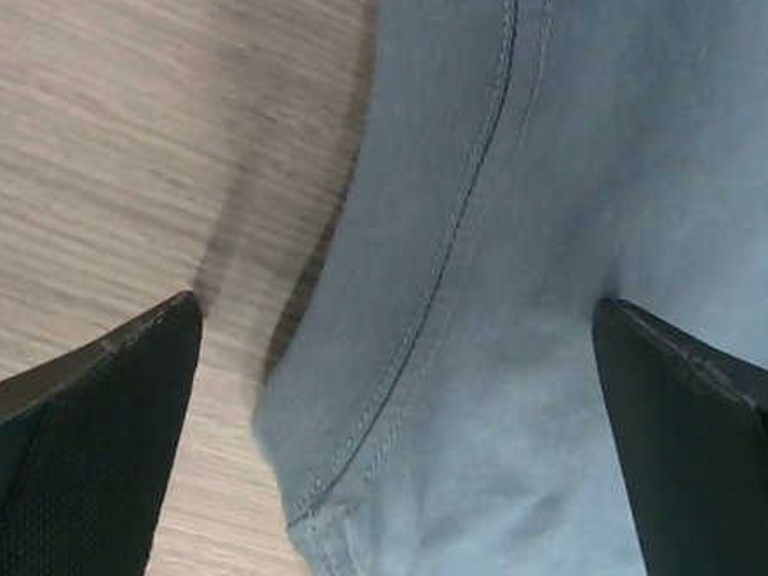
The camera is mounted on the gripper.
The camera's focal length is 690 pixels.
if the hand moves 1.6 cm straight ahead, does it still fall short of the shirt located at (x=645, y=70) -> yes
